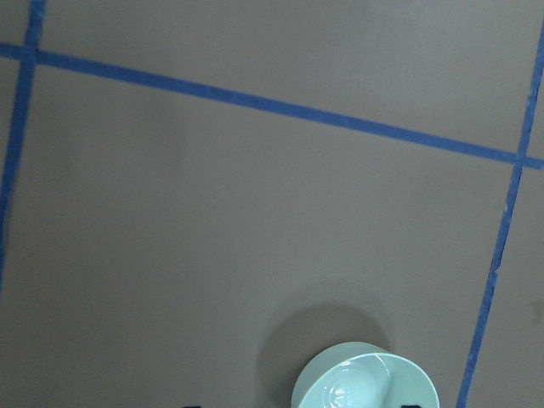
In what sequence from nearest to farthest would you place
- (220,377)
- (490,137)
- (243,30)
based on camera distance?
1. (243,30)
2. (220,377)
3. (490,137)

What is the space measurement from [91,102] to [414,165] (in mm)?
253

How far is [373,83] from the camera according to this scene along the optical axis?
0.31m

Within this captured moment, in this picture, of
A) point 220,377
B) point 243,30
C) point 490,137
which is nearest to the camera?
point 243,30

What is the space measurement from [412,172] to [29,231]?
11.67 inches

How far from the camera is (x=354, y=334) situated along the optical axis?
1.100ft

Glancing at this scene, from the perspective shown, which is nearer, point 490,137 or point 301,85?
point 301,85

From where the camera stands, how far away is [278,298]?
1.048 ft

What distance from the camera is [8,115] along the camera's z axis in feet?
0.88

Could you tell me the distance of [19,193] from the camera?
27.5 cm

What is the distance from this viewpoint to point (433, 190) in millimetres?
334

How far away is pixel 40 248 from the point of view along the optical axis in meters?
0.28

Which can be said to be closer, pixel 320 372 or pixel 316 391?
pixel 320 372

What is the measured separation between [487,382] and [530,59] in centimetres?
29.3

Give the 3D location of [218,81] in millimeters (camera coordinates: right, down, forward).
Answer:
(-40, -92, 292)

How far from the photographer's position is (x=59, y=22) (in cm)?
26.8

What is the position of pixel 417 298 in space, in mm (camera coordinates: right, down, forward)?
(126, 80, 342)

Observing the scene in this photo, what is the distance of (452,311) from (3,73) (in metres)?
0.40

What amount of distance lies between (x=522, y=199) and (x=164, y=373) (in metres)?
0.34

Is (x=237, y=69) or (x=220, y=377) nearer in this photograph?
(x=237, y=69)

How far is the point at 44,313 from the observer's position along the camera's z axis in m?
0.29

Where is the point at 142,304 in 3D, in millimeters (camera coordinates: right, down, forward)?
(-98, 75, 300)

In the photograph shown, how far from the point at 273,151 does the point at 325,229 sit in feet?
0.25
